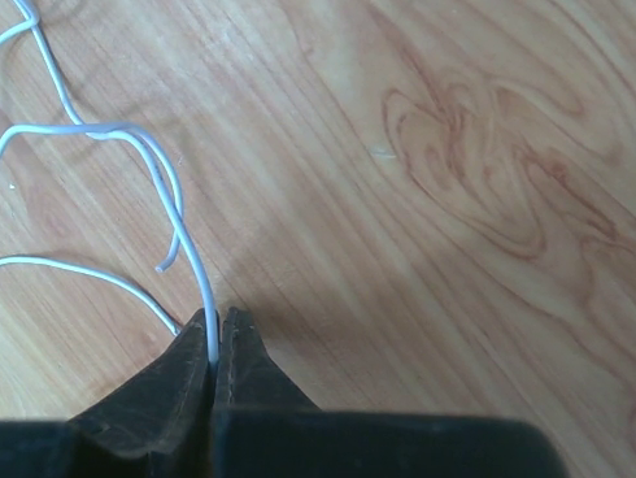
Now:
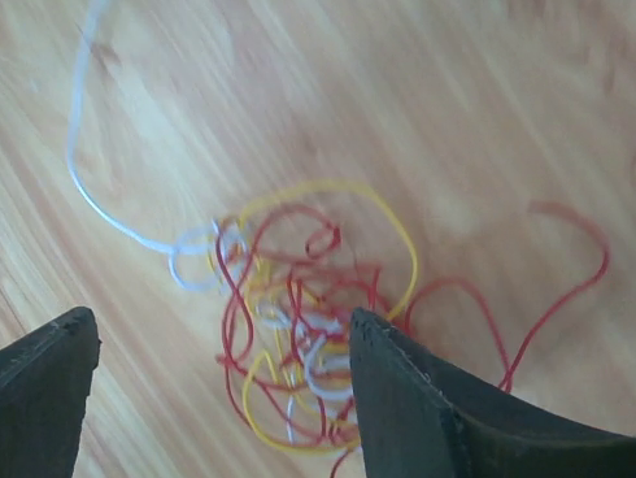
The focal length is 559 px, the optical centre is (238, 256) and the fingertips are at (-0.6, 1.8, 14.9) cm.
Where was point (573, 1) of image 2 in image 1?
[512, 150]
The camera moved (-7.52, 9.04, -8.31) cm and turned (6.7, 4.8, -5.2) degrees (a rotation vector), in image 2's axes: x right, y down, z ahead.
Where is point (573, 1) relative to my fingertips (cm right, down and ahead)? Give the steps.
In image 1: (512, 150)
Lens distortion: small
With the camera's turn undone = (512, 150) rotated by (-6.7, -4.8, 5.2) degrees = (458, 241)
Disparity in y = 241 − 1 = 240 px
Pixels from centre = 241 − 256 = -15 px
Depth = (focal length × move down − pixels from centre × move ahead) ÷ disparity = (559 × 9.04 − (-15) × (-8.31)) ÷ 240 = (5053.36 − 124.65) ÷ 240 = 4928.71 ÷ 240 = 20.5 cm
Right of the camera ≈ 12.4 cm
Down from the camera ≈ -9.5 cm
From the fingertips = (right, down, depth) − fingertips = (12.4, -9.5, 20.5) − (-0.6, 1.8, 14.9) = (13.0, -11.3, 5.6) cm
If I closed now, would that point be between the fingertips? no
